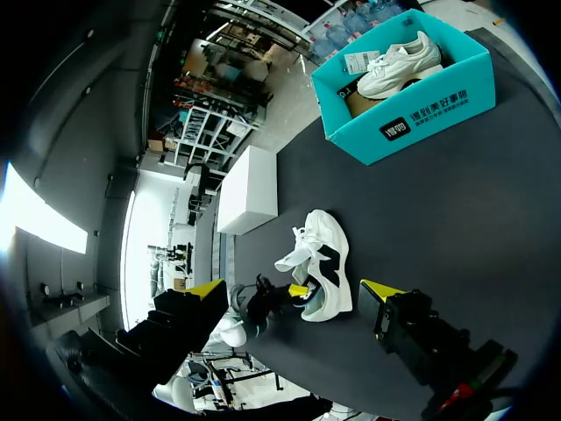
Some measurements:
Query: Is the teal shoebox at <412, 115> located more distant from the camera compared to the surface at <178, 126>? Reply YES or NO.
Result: NO
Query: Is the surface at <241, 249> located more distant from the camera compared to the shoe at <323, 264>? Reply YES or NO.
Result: YES
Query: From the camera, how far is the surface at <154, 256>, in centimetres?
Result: 134 cm
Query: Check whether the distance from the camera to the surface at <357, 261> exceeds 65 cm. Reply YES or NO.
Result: NO
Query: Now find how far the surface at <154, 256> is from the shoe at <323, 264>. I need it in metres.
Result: 1.68 m
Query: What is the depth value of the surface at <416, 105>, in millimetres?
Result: 228 mm
